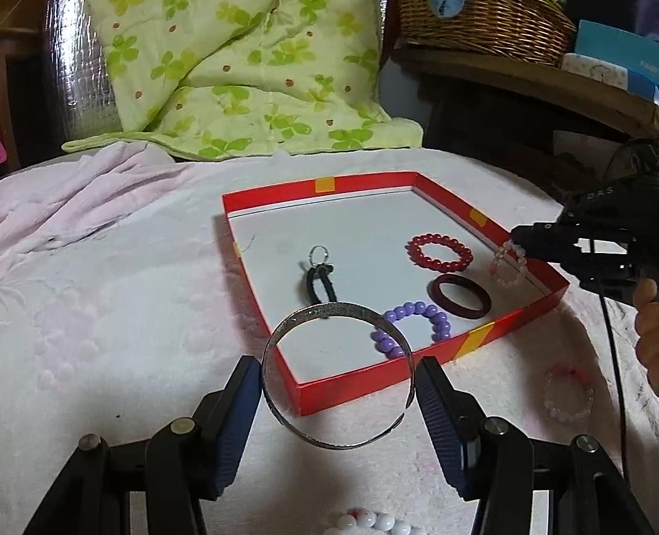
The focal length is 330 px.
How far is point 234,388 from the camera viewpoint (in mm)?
97

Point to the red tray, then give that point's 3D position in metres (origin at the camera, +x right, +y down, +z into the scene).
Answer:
(352,396), at (0.013, 0.076, 0.182)

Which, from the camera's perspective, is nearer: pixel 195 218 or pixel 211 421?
pixel 211 421

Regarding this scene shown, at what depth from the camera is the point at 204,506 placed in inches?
5.07

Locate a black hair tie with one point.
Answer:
[320, 281]

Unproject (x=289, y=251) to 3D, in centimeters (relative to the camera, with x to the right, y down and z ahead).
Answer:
(-3.7, -1.5, 30.6)

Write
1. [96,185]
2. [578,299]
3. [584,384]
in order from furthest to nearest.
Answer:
[96,185] → [578,299] → [584,384]

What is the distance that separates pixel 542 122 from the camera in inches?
29.17

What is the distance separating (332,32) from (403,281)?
32.14 inches

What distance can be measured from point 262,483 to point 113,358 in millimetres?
147

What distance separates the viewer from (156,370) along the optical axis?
0.20 metres

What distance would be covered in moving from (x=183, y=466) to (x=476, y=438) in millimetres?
73

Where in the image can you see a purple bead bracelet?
(414,329)

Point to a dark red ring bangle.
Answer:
(459, 298)

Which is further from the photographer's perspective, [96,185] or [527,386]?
[96,185]

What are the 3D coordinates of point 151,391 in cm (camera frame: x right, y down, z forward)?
(-11.9, 8.1, 18.4)

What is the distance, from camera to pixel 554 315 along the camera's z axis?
252 mm

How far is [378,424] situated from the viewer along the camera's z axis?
0.570 ft

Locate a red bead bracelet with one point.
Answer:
(440, 250)

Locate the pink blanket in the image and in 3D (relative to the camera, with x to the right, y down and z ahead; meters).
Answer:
(68, 329), at (-0.226, 0.051, 0.214)

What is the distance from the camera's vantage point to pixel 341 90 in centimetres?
76.3

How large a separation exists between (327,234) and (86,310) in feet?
0.81

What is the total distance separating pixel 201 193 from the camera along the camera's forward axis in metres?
0.45
